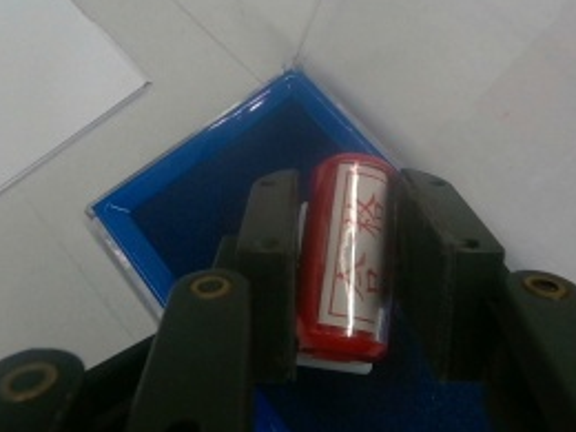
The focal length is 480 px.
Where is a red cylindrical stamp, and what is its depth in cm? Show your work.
Location: (346, 264)
Endpoints: (341, 360), (353, 154)
Apparent size = sqrt((353 - 341)^2 + (360 - 154)^2) = 206 px
True size: about 4.3 cm
Distance from the camera = focal length * true size / apparent size = 480 * 4.3 / 206 = 10.0 cm
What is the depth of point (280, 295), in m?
0.078
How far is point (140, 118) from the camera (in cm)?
17.8
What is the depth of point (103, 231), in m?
0.148
